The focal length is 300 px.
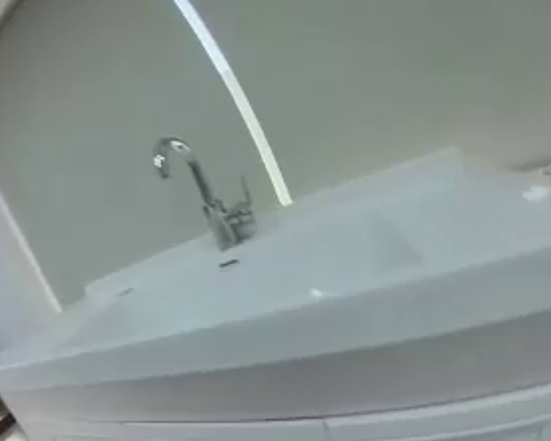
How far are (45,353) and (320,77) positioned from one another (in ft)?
4.744

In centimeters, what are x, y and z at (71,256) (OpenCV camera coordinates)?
(-132.1, 16.9, 173.3)

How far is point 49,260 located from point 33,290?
0.883ft

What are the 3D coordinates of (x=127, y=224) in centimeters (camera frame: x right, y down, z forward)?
(-81.4, -1.4, 163.8)

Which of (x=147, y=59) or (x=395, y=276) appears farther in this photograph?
(x=147, y=59)

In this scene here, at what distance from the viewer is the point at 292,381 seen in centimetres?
29.3

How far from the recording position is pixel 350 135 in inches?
57.24

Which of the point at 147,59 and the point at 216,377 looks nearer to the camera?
the point at 216,377

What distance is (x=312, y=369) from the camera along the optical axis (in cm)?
28.8

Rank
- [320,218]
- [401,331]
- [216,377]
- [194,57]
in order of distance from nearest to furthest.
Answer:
[401,331] < [216,377] < [320,218] < [194,57]

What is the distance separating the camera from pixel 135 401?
328mm

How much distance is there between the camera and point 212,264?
2.074 ft

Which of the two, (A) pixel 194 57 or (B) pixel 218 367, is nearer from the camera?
(B) pixel 218 367

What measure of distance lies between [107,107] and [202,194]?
46.90 inches

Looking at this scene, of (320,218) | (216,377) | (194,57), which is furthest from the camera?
(194,57)

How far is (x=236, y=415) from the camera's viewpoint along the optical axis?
12.35 inches

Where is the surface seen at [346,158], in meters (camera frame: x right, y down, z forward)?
(0.310, -0.270, 1.473)

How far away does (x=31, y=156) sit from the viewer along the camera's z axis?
161.5 cm

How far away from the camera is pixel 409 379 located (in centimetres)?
28.0

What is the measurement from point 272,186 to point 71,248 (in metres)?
1.335

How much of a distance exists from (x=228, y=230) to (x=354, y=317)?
1.662ft

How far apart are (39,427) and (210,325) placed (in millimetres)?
526

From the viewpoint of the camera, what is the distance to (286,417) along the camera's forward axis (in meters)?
0.306
